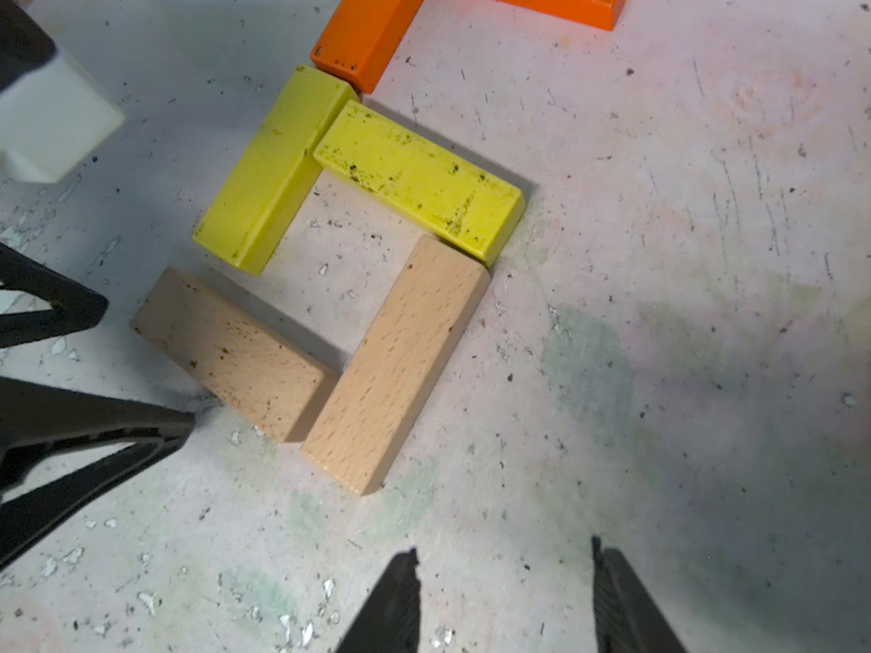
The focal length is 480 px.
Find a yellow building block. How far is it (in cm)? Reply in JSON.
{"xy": [466, 204], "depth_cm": 18.9}
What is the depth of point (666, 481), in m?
0.165
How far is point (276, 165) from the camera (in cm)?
21.0
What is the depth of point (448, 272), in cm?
18.5
